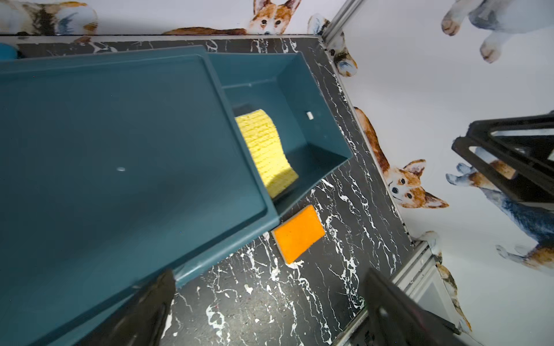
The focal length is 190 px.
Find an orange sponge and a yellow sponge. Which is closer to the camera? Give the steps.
Orange sponge: pixel (295, 236), depth ≈ 41.0 cm
Yellow sponge: pixel (256, 126), depth ≈ 26.3 cm
Compare the depths: 26.3 < 41.0
Closer to the camera: yellow sponge
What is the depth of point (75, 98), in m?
0.140
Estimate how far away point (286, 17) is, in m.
0.553
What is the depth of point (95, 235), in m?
0.128
